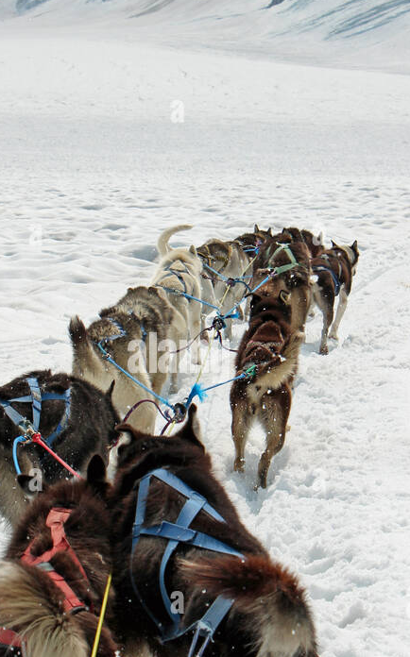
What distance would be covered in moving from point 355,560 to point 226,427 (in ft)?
6.37

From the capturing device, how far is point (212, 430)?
5.46m

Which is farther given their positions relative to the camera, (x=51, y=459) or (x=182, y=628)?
(x=51, y=459)

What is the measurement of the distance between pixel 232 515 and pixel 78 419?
1.26 meters

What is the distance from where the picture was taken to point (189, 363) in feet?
22.9

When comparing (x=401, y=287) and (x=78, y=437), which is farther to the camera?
(x=401, y=287)

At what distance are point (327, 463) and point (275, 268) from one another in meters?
3.02

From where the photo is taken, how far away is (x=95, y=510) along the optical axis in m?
2.69

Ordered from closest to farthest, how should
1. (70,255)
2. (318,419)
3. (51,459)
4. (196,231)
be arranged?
(51,459)
(318,419)
(70,255)
(196,231)

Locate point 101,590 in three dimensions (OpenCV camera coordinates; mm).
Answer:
(-305, 772, 2353)

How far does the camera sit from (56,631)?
6.02 ft

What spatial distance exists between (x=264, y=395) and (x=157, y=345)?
139cm

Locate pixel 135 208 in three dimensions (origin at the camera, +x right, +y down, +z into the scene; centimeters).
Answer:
(-107, -183, 1278)

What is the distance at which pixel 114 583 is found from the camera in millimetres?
2476

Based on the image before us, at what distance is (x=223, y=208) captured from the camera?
13.0 m

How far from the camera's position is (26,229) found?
11.1 meters

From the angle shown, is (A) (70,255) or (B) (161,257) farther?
(A) (70,255)

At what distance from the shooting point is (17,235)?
35.3 feet

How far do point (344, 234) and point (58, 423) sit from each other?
8.41 meters

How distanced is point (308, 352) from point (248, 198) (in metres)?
7.04

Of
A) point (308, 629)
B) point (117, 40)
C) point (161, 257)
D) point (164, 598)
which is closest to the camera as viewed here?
point (308, 629)

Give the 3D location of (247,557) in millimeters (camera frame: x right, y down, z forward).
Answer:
(109, 582, 2044)

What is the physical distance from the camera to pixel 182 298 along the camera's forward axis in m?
6.55
